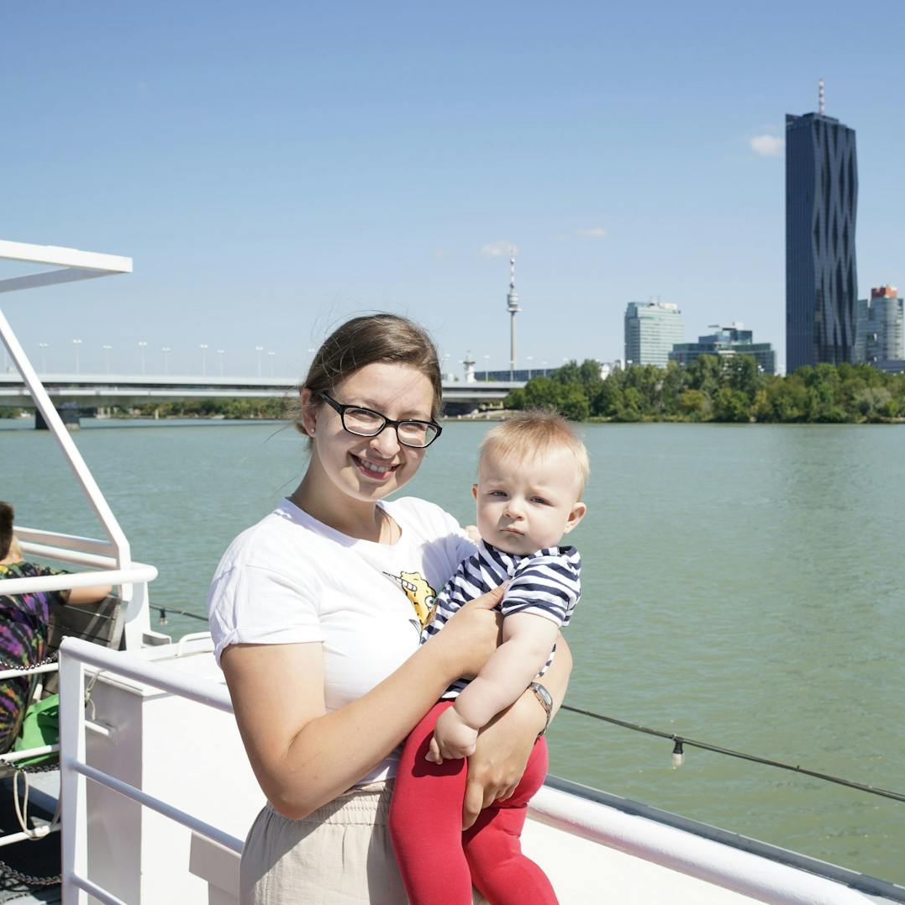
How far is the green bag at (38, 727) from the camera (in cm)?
309.4
